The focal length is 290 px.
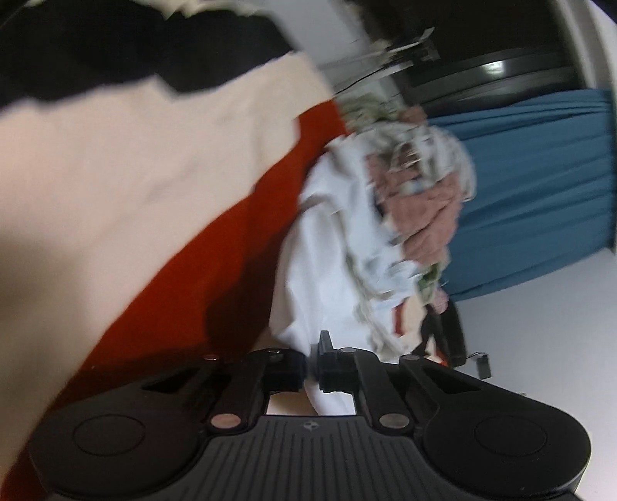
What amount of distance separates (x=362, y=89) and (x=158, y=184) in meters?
1.526

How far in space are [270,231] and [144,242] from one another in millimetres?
107

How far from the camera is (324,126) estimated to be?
0.412m

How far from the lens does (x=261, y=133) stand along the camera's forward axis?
234mm

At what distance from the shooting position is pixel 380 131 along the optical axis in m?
1.137

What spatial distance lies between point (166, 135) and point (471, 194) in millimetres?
1505

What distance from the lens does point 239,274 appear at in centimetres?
17.0

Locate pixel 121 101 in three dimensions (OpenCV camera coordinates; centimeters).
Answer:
(-9.6, -8.3, 10.1)

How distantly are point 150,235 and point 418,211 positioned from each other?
1153 millimetres

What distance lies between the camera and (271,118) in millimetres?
258

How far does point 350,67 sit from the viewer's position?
114.3 centimetres

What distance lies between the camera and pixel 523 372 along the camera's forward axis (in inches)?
56.33

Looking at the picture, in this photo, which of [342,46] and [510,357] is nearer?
[342,46]

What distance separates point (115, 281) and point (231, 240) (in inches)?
3.22

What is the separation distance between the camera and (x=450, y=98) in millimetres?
1410

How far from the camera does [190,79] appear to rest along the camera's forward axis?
152mm

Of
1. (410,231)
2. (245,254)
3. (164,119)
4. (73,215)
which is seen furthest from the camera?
(410,231)

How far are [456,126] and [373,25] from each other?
78.8 centimetres

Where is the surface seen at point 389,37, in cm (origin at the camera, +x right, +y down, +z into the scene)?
(45.0, -136.6, 123.8)

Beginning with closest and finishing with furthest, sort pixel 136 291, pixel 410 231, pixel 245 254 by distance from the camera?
pixel 136 291
pixel 245 254
pixel 410 231

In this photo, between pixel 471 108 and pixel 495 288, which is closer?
pixel 471 108

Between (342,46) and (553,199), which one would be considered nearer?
(342,46)

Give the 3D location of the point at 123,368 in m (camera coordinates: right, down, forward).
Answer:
(-0.077, 0.041, 0.093)
